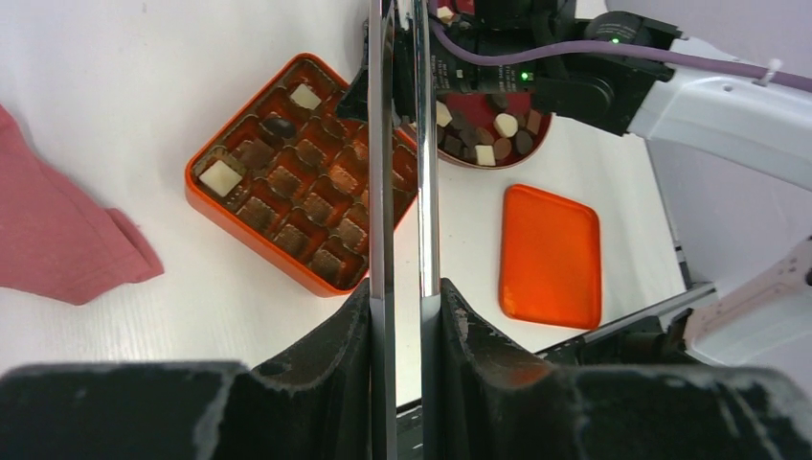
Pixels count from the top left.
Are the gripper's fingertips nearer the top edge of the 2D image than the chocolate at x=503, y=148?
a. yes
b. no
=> b
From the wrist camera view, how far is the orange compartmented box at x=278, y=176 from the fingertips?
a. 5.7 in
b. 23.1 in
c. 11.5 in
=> c
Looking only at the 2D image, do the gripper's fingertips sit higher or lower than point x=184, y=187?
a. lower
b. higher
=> a
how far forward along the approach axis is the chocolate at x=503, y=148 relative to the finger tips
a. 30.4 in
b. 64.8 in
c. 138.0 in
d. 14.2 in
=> d
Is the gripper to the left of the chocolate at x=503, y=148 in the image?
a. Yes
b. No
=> a
